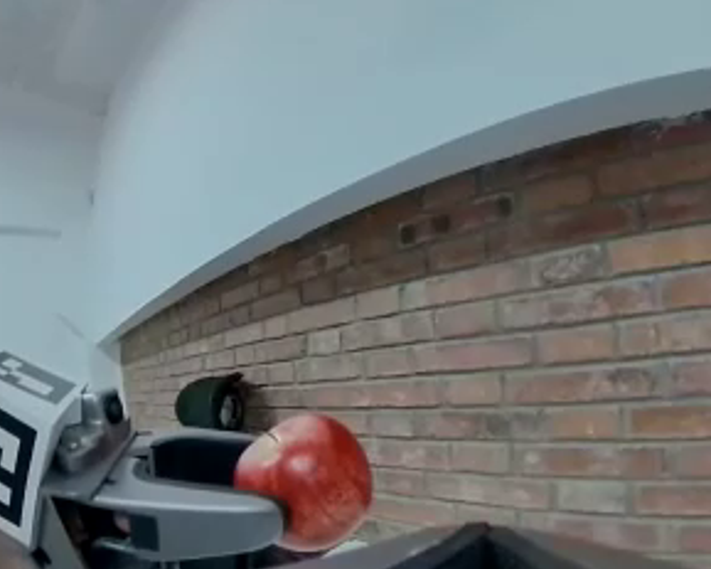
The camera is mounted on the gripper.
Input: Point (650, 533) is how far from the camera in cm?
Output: About 32.1 cm from the camera.
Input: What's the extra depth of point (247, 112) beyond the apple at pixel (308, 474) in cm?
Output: Close to 66.8 cm.
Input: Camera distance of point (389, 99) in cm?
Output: Looks like 55.0 cm.
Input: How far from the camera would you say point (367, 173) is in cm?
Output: I'd say 56.4 cm.
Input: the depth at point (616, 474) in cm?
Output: Point (616, 474) sits about 37.4 cm away.
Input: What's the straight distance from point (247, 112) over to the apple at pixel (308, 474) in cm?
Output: I'd say 85.4 cm.
